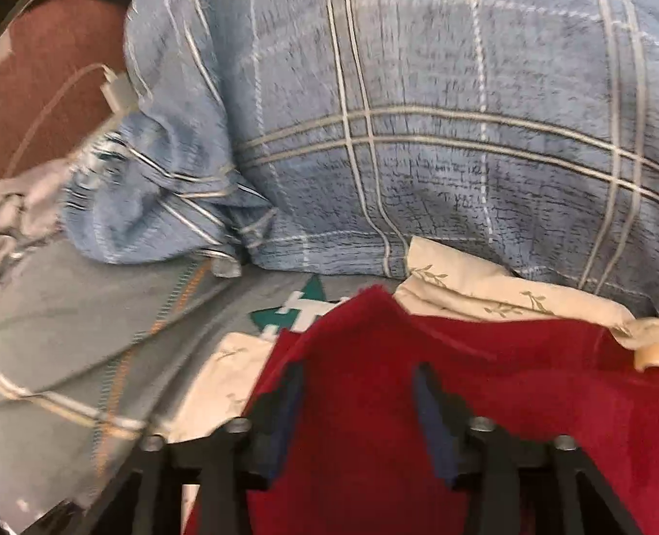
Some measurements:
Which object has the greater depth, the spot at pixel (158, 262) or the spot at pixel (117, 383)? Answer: The spot at pixel (158, 262).
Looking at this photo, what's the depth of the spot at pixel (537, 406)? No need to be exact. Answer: 4 inches.
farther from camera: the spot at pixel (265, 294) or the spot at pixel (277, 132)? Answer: The spot at pixel (265, 294).
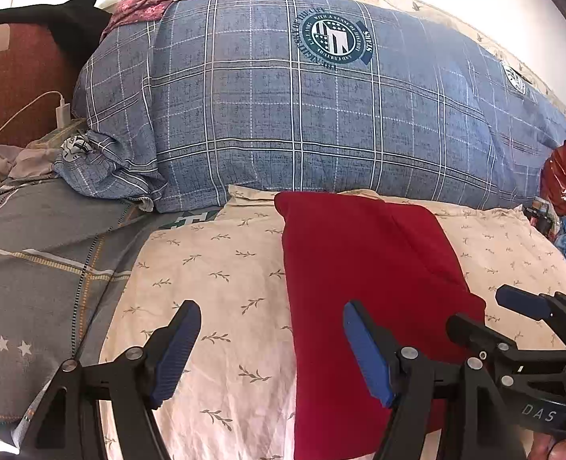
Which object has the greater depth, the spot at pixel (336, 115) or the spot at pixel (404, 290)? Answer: The spot at pixel (336, 115).
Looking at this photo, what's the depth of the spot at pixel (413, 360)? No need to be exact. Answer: 3 inches.
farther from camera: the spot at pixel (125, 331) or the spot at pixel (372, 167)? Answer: The spot at pixel (372, 167).
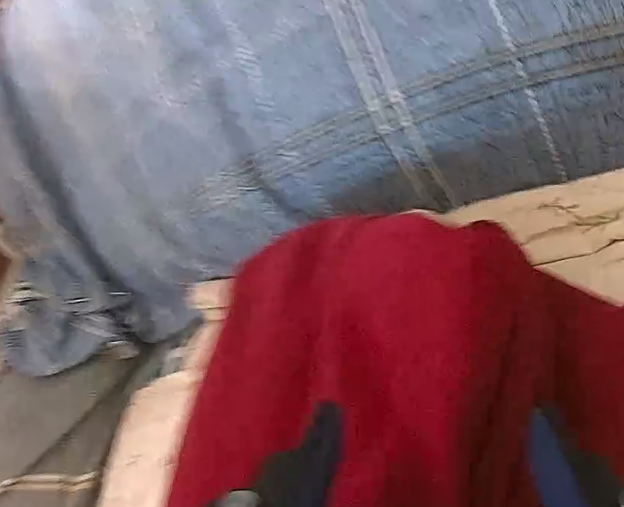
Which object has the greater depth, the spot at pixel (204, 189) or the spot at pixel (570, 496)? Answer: The spot at pixel (204, 189).
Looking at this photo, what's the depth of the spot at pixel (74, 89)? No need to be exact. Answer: 16 inches.
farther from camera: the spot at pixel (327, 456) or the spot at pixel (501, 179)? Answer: The spot at pixel (501, 179).
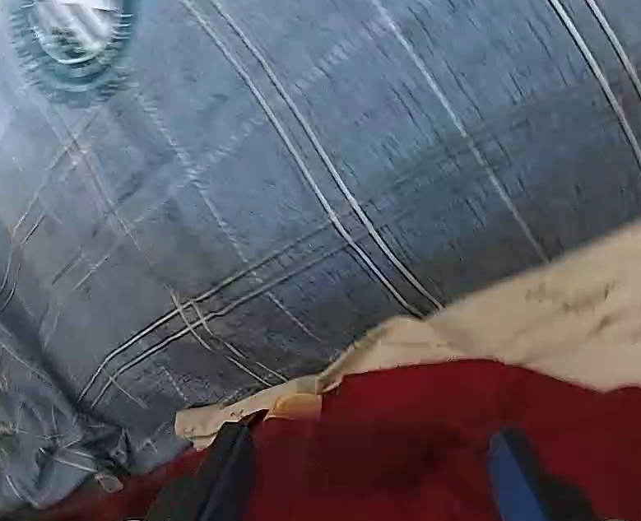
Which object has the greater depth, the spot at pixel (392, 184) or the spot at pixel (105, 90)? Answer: The spot at pixel (105, 90).
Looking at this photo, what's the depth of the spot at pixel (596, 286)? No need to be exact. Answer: 8 inches.
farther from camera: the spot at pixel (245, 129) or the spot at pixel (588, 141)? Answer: The spot at pixel (245, 129).
